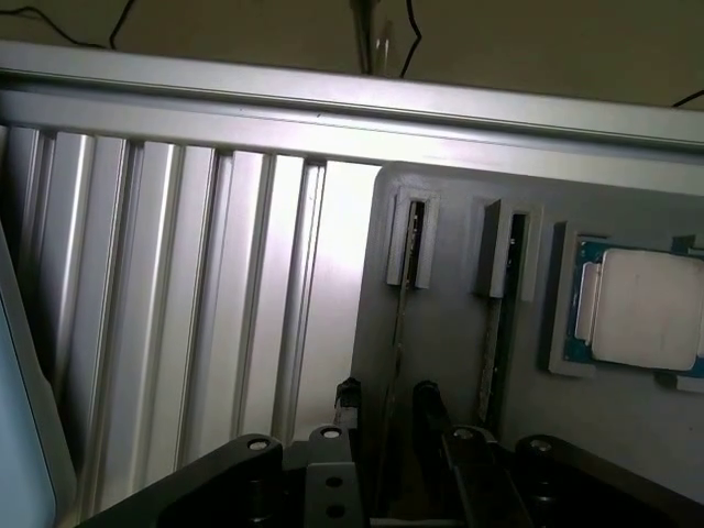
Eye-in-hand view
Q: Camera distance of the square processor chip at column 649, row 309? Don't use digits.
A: Sixteen centimetres.
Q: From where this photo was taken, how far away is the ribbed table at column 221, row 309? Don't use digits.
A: Eighteen centimetres.
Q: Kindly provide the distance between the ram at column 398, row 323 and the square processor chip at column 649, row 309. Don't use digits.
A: Nine centimetres.
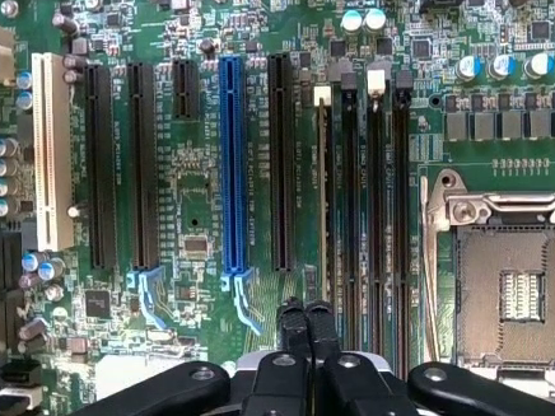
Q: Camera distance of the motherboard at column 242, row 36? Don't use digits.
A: Twenty-one centimetres.
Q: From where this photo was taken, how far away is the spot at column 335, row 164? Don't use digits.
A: Twenty-one centimetres.
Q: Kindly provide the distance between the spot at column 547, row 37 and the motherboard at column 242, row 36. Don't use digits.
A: Twelve centimetres.
